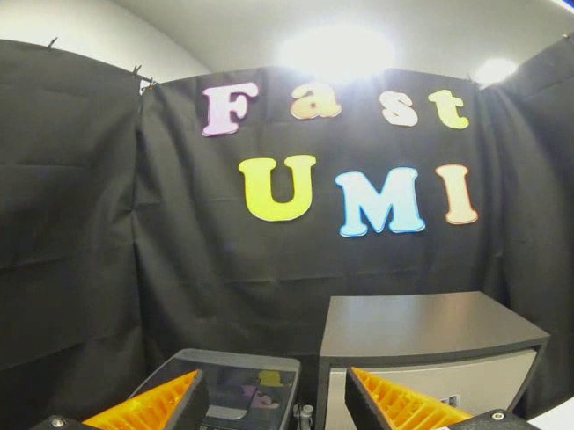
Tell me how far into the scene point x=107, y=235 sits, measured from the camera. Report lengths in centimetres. It's 85.9 cm away.
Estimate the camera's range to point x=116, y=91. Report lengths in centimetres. 87.3 cm from the camera.
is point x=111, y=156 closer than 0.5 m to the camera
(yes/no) No
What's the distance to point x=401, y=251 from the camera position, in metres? Point x=401, y=251 sits about 1.003 m away.
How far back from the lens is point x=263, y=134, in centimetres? That's 110.5 cm.
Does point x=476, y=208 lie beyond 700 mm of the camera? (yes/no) Yes
